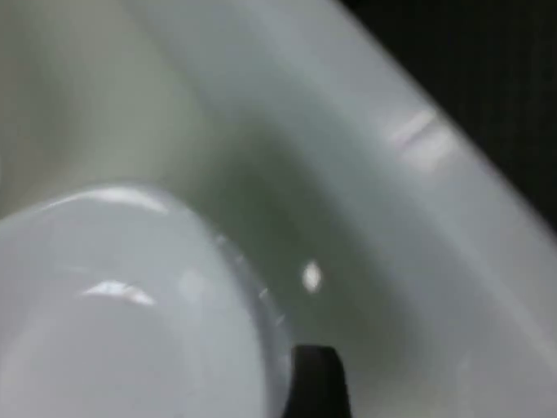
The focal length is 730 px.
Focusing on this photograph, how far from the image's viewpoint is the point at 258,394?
24.1 centimetres

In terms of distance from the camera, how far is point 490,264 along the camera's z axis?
352 millimetres

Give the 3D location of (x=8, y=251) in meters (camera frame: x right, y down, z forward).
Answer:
(-0.099, 0.015, 0.264)

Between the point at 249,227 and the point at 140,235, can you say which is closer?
the point at 140,235

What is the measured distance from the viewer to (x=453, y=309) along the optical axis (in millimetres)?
347

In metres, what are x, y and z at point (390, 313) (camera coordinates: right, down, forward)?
(0.053, 0.049, 0.352)

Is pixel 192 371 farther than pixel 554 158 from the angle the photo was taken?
No

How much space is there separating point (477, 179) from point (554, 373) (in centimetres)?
9.6

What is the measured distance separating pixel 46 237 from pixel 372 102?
18.3cm

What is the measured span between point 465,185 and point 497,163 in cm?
2.6

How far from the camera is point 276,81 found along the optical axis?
0.388 meters

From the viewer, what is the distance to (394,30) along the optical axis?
41.3cm

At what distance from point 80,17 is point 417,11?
0.196 metres

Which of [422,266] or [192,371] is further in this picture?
[422,266]

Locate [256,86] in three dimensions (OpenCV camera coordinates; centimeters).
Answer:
(-1.2, -6.6, 39.5)

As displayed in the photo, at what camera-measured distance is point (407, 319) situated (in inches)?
13.78

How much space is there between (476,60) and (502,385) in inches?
6.74

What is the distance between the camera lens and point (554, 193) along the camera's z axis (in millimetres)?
372

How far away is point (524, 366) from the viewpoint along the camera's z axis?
334 mm

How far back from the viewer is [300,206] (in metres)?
0.376

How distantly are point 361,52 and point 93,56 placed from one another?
0.156 meters
